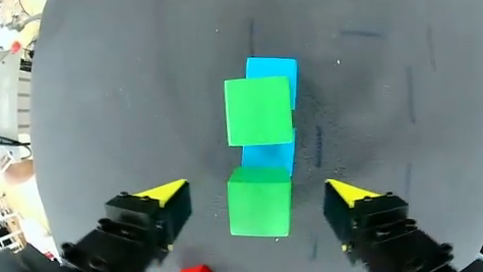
The green cube located at (256, 103) has a depth from the camera of four inches.
To fit around the green cube located at (256, 103), the fingers should spread one inch.
